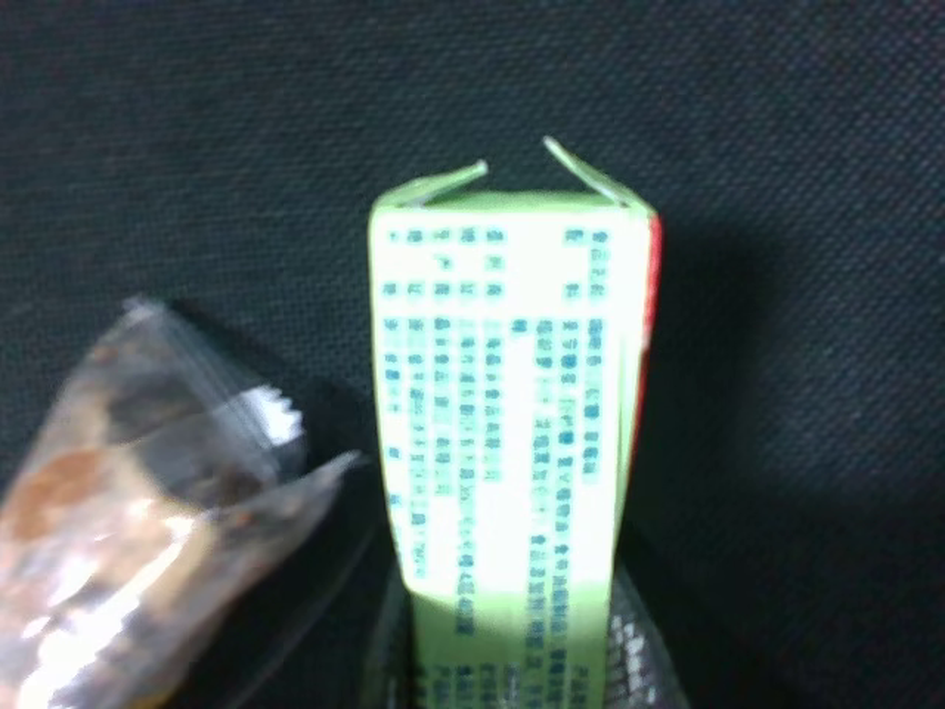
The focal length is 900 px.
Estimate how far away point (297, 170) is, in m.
0.157
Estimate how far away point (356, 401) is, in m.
0.159
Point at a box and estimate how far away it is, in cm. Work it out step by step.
Location: (502, 384)
Opposite edges: (378, 425), (637, 425)
Apparent size = 637 − 378 = 259 px
Physical size ≈ 2.6 cm
Distance from the camera = focal length × physical size ÷ apparent size = 900 × 2.6 ÷ 259 = 9.0 cm
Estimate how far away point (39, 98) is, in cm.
15.7
